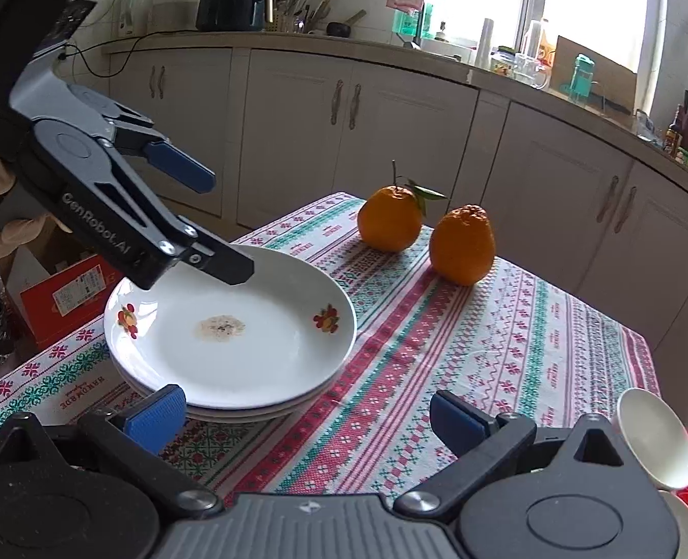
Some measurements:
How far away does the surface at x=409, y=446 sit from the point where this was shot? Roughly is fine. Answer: around 25 cm
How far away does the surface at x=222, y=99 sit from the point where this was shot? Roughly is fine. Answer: around 122 cm
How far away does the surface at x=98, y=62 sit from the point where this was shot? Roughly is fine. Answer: around 126 cm
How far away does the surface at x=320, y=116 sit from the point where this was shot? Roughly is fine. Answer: around 112 cm
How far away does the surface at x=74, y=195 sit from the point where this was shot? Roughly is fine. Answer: around 11 cm
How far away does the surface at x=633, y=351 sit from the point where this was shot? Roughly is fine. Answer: around 41 cm
